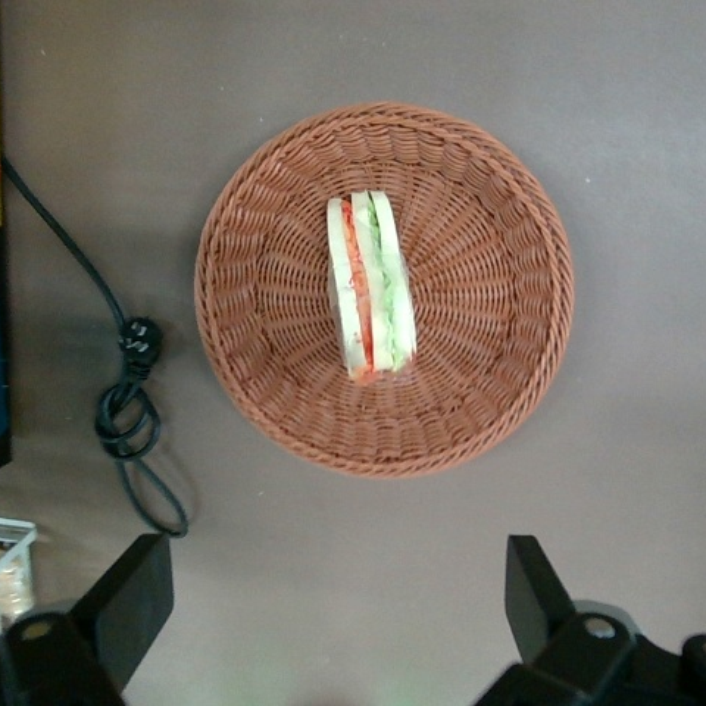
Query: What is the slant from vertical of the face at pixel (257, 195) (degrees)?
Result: 27
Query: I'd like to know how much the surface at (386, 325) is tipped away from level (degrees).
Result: 39
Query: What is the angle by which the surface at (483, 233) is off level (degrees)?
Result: 12
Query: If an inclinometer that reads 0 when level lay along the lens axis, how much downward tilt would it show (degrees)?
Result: 72
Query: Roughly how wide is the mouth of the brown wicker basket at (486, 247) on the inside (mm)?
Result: 274
